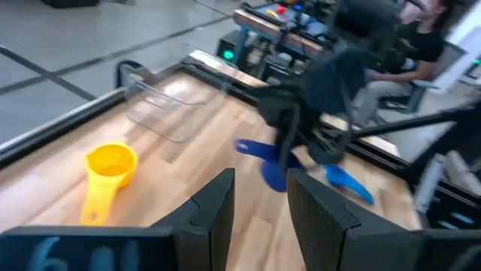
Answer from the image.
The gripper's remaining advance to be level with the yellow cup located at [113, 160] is 0.27 meters.
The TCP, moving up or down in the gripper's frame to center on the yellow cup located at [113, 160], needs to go 0.12 meters down.
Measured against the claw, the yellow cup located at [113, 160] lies left.
